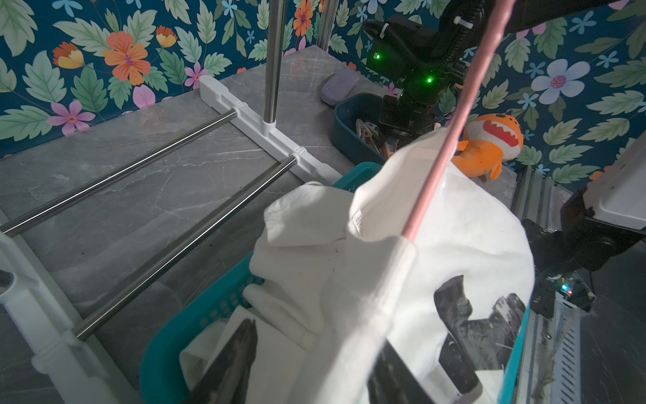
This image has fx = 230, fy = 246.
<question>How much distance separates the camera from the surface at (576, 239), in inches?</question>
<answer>Maybe 12.6 inches.</answer>
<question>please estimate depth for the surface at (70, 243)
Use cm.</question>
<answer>Roughly 29.6 centimeters from the viewpoint.</answer>
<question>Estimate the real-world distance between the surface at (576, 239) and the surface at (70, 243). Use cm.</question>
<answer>~69.6 centimeters</answer>
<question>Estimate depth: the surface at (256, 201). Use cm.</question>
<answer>Close to 38.4 centimeters.</answer>
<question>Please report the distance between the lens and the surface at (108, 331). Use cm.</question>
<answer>Approximately 25.6 centimeters.</answer>
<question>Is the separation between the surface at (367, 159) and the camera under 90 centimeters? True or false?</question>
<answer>true</answer>
